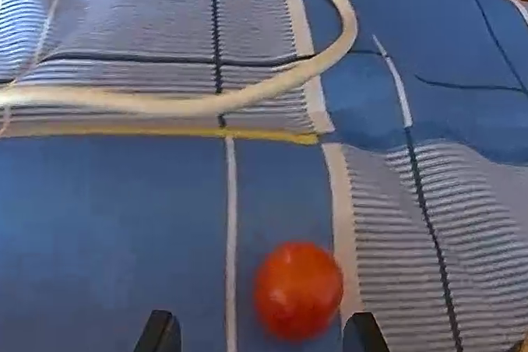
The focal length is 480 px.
A grasp on the small red fruit requires a jaw opening of about 1.0 inches.
The range from the camera to the small red fruit is 5.3 inches.
